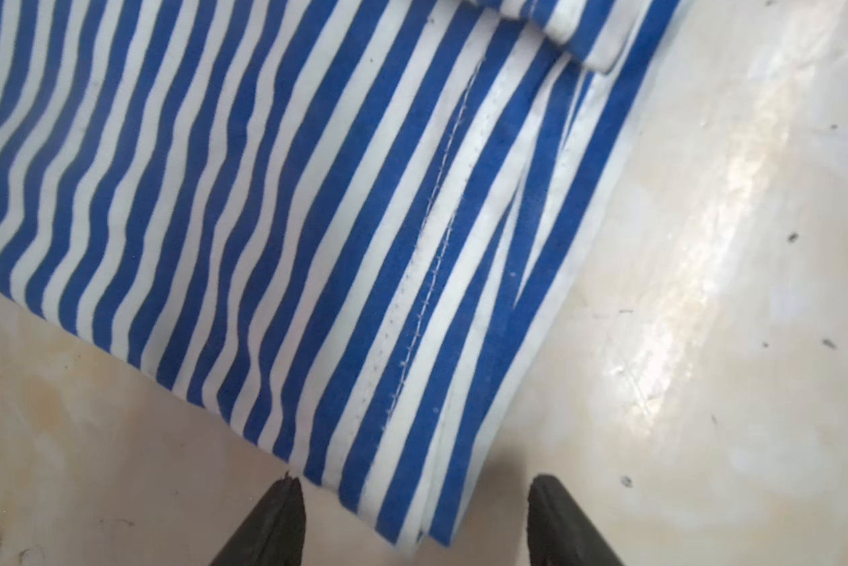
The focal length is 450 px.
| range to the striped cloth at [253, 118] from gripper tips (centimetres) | 8.8 |
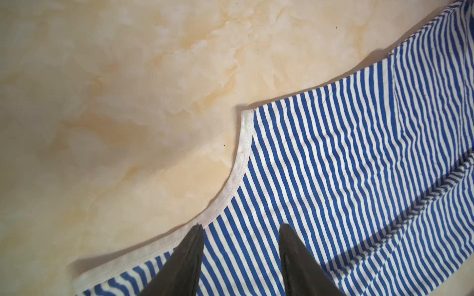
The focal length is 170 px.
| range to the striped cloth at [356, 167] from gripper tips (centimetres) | 17.2 |
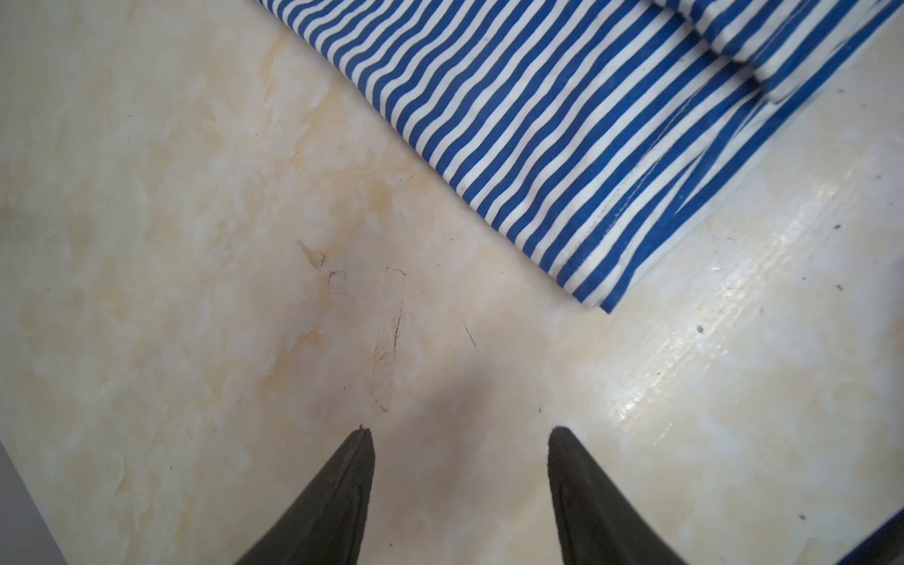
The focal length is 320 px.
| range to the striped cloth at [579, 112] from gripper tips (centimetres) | 13.0 |
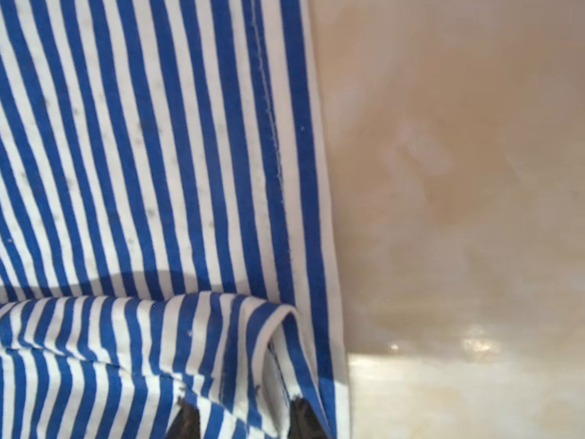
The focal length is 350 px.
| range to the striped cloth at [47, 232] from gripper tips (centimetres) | 9.1 |
